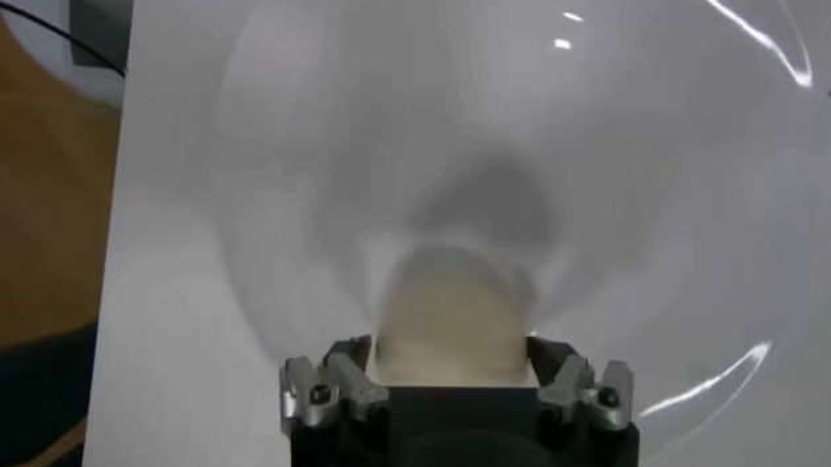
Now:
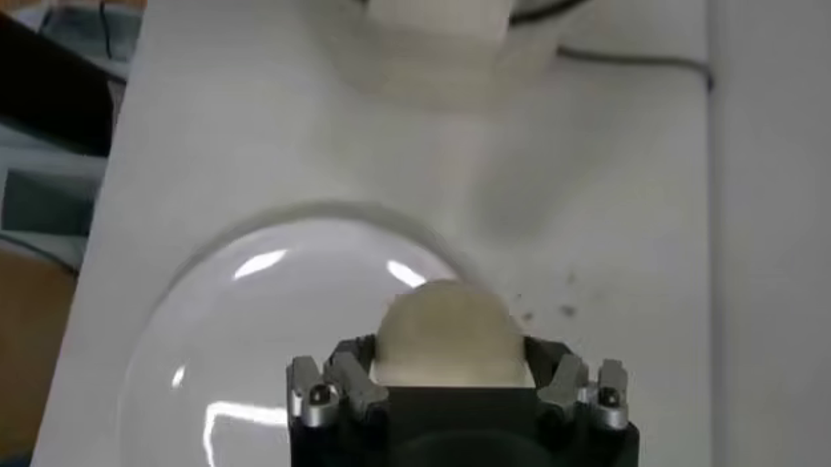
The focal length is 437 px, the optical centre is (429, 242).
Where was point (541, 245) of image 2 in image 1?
out of view
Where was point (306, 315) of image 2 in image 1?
[475, 50]
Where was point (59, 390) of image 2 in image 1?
[128, 157]
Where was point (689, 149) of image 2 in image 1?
out of view
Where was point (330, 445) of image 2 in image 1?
on the gripper
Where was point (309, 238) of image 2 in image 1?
out of view
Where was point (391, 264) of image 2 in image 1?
out of view
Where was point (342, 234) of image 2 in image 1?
out of view
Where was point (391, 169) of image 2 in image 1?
out of view
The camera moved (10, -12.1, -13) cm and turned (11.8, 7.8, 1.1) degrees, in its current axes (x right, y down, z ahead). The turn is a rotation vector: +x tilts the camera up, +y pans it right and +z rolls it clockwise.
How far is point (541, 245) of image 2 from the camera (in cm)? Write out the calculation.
Same point in image 1: out of view, so can't triangulate
Depth ≈ 43.3 cm
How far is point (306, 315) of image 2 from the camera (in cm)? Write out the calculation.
Same point in image 1: (475, 50)
Lens distortion: small
Corrected for the turn = (475, 50) rotated by (-11.8, -7.8, -1.1) degrees = (411, 150)
Parallax in y = 150 - 315 = -165 px
Pixels from centre = 150 - 242 = -92 px
Depth = (focal length × move down - pixels from centre × move ahead) / parallax = (437 × (-12.1) - (-92) × (-13)) / (-165) = (-5287.7 - 1196) / (-165) = -6483.7 / (-165) = 39.3 cm
